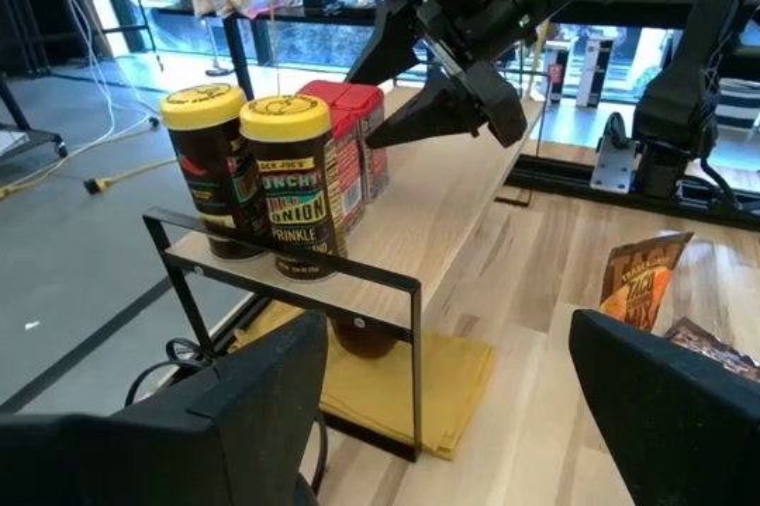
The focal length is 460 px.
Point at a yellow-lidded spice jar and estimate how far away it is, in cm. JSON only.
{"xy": [285, 128], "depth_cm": 23.9}
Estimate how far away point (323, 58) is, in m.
3.425
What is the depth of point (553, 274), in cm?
52.3
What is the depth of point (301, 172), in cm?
25.6
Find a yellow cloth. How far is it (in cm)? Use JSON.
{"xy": [365, 395], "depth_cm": 39.3}
